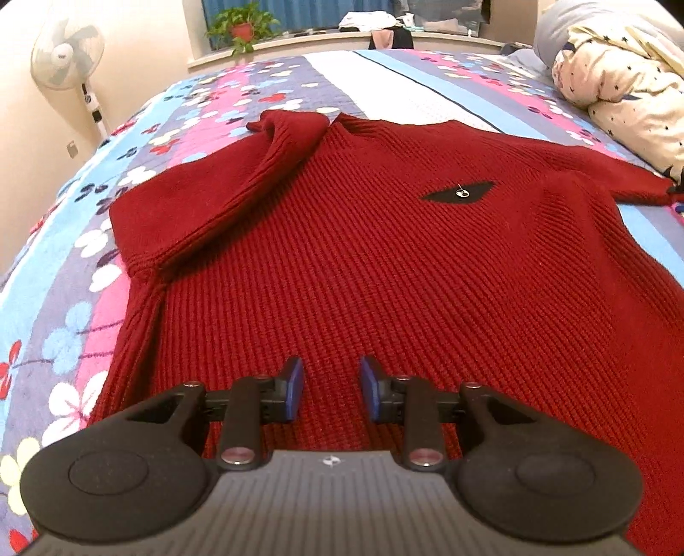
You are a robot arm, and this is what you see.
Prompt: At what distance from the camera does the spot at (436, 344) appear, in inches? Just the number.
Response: 6.6

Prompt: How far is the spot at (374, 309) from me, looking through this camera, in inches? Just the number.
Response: 7.3

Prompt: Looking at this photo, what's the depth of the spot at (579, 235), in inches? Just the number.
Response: 7.8

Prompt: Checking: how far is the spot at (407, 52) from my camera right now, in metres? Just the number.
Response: 1.021

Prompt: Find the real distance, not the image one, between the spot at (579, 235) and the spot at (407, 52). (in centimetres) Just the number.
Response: 123.5

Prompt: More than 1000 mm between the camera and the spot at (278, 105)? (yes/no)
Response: No.

